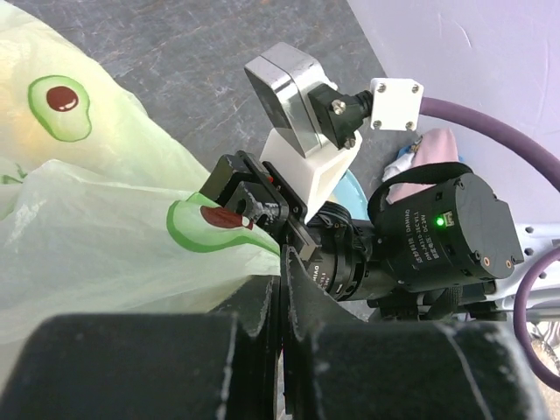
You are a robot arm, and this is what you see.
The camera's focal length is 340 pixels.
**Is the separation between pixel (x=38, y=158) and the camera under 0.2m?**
no

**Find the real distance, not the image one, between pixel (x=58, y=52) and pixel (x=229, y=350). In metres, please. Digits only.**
0.346

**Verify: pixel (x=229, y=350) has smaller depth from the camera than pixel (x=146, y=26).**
yes

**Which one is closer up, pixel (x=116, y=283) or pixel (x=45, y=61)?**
pixel (x=116, y=283)

